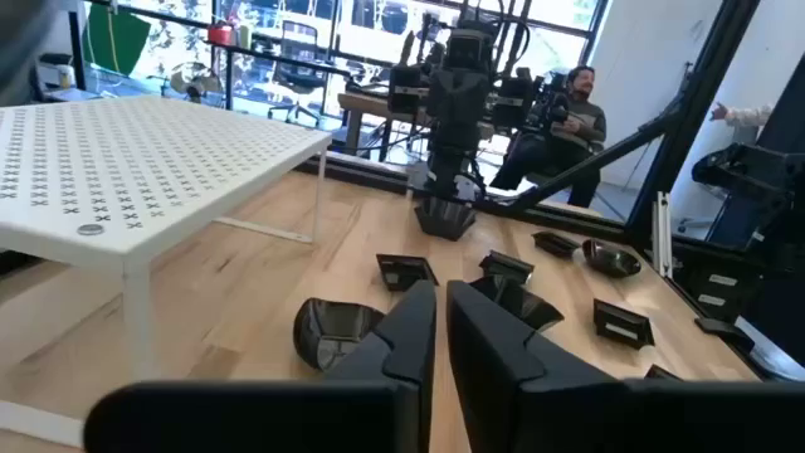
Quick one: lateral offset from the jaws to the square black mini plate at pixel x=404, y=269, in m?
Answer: Close to 0.012 metres to the left.
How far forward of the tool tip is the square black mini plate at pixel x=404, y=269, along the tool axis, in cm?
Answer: Roughly 32.6 centimetres.
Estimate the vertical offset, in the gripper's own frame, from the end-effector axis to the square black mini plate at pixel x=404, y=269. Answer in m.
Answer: Move the gripper 0.146 metres down.
